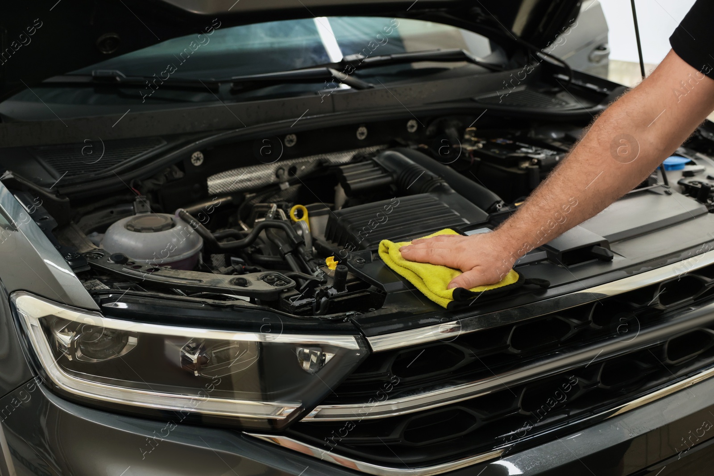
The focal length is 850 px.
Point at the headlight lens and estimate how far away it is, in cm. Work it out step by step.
Pixel: (185, 363)
Edge pixels: (31, 346), (340, 380)
Size in the image = √((340 − 31)² + (380 − 346)²) = 311 px
Actual size ≈ 51.8 cm
Depth = focal length × actual size ÷ size in the image = 850 × 51.8 ÷ 311 = 141.6 cm
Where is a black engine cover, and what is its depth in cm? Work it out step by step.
Pixel: (400, 219)
Edge pixels: (325, 230), (485, 212)
Size in the image = √((485 − 325)² + (230 − 212)²) = 161 px
Actual size ≈ 34.9 cm
Depth = focal length × actual size ÷ size in the image = 850 × 34.9 ÷ 161 = 184.3 cm
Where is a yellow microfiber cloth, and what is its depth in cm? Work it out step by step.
Pixel: (437, 274)
Edge pixels: (379, 255), (542, 284)
Size in the image = √((542 − 379)² + (284 − 255)²) = 166 px
Actual size ≈ 30.6 cm
Depth = focal length × actual size ÷ size in the image = 850 × 30.6 ÷ 166 = 156.7 cm
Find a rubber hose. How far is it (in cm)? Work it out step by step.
Pixel: (242, 241)
Edge pixels: (176, 214), (302, 238)
Size in the image = √((302 − 176)² + (238 − 214)²) = 128 px
Actual size ≈ 27.3 cm
Depth = focal length × actual size ÷ size in the image = 850 × 27.3 ÷ 128 = 181.3 cm
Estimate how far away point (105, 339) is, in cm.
141.9
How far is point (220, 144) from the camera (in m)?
2.019
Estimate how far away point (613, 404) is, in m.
1.631
